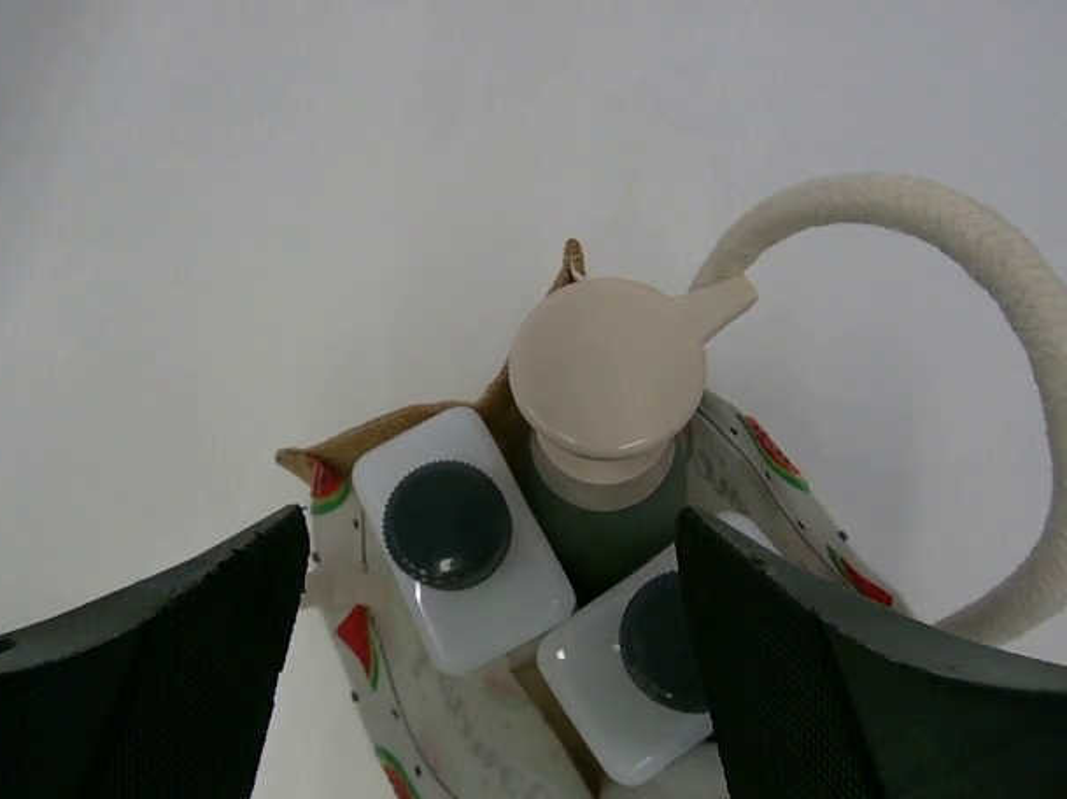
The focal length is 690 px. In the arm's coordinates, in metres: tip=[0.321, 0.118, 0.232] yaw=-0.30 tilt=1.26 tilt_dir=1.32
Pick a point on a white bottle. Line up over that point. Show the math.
White bottle: at (484, 587)
Going straight down, the gripper lands at: (515, 566)
Offset right in the picture ≈ -0.010 m
Offset up in the picture ≈ -0.006 m
Picture right, in the arm's axes = (cos(yaw), sin(yaw)) = (cos(-0.30), sin(-0.30)) = (0.955, -0.296)
Picture up, in the arm's axes = (-sin(yaw), cos(yaw)) = (0.296, 0.955)
Move = offset right × picture right + offset up × picture up = -0.010 × (0.955, -0.296) + (-0.006) × (0.296, 0.955) = (-0.011, -0.003) m
Target = tip + move = (0.321, 0.118) + (-0.011, -0.003) = (0.310, 0.115) m
Distance to move = √((-0.011)² + (-0.003)²) = 0.011 m
Lined up before the move (within 0.02 m)? 0.011 < 0.02, so yes
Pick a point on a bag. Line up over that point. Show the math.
Bag: at (480, 754)
Going straight down, the gripper lands at: (515, 566)
Offset right in the picture ≈ -0.022 m
Offset up in the picture ≈ -0.054 m
Picture right, in the arm's axes = (cos(yaw), sin(yaw)) = (cos(-0.30), sin(-0.30)) = (0.955, -0.296)
Picture up, in the arm's axes = (-sin(yaw), cos(yaw)) = (0.296, 0.955)
Move = offset right × picture right + offset up × picture up = -0.022 × (0.955, -0.296) + (-0.054) × (0.296, 0.955) = (-0.037, -0.045) m
Target = tip + move = (0.321, 0.118) + (-0.037, -0.045) = (0.284, 0.073) m
Distance to move = √((-0.037)² + (-0.045)²) = 0.058 m
Lined up before the move (within 0.02 m)? 0.058 ≥ 0.02, so no
